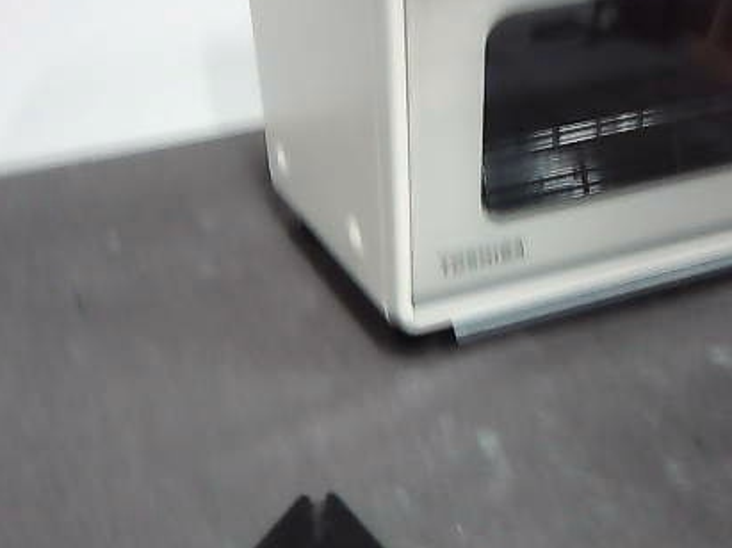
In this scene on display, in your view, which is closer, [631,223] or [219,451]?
[219,451]

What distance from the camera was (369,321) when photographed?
0.420 metres

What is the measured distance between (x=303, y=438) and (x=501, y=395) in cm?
8.9

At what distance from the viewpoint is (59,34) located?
641 millimetres

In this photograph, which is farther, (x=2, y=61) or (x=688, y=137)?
(x=2, y=61)

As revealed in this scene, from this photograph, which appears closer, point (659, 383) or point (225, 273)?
point (659, 383)

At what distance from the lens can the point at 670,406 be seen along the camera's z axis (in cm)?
34.6

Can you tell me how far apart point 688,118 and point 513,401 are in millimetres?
147

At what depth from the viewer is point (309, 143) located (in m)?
0.426

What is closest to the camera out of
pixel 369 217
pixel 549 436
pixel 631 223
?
pixel 549 436

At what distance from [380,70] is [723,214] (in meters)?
0.197

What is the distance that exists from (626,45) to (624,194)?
68mm

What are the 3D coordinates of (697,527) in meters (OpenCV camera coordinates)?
(0.115, 0.089, 0.285)

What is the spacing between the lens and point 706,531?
0.933 feet

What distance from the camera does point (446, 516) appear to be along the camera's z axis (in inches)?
11.57

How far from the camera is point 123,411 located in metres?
0.360

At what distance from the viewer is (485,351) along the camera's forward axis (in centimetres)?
39.0

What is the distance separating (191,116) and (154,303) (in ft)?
0.995

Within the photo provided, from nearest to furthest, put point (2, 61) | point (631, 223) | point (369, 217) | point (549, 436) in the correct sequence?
point (549, 436) < point (369, 217) < point (631, 223) < point (2, 61)

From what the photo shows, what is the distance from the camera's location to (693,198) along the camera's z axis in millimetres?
394

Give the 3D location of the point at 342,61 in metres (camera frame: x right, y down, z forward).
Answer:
(-0.010, -0.090, 0.348)

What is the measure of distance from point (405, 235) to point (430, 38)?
0.260 ft

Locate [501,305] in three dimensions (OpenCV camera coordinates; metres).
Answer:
(0.062, 0.014, 0.375)
